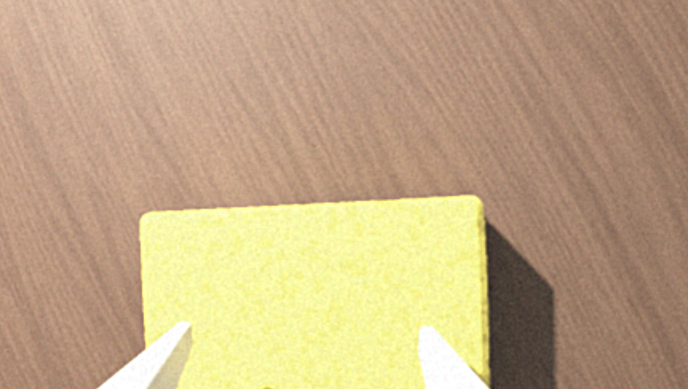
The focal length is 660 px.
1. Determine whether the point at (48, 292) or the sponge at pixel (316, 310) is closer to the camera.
sponge at pixel (316, 310)
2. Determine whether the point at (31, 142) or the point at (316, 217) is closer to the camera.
point at (316, 217)
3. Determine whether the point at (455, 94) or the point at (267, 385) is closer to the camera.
point at (267, 385)
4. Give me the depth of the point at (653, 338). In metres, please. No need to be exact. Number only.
0.19
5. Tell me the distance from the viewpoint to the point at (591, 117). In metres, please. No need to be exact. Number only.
0.19
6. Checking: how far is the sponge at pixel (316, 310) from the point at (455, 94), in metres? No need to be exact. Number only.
0.08
